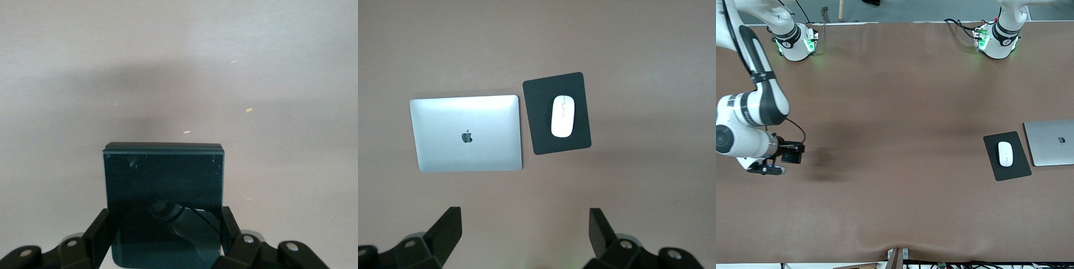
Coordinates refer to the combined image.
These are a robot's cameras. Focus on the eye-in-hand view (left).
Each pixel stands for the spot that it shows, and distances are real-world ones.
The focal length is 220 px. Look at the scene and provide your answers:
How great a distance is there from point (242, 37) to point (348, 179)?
24.6 centimetres

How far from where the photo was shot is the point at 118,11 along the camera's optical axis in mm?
246

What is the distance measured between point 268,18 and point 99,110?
23.4 centimetres

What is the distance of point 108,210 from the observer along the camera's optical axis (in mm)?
135

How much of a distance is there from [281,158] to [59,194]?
33.9cm

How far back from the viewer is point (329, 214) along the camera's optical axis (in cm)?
32.1

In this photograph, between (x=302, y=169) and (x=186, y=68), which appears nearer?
(x=186, y=68)

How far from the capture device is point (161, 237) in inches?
5.31

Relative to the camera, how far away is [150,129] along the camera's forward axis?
11.55 inches

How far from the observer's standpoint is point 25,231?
37.0 centimetres

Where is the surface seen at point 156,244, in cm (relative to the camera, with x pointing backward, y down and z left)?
(-13.6, 6.9, 1.5)

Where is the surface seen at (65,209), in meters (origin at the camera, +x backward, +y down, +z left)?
(-0.349, 0.121, 0.186)

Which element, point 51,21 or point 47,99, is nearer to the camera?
point 51,21

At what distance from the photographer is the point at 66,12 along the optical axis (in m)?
0.250

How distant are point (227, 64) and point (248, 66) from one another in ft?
0.086

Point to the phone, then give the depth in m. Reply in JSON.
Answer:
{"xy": [163, 196], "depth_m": 0.130}

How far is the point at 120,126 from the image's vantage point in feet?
0.968
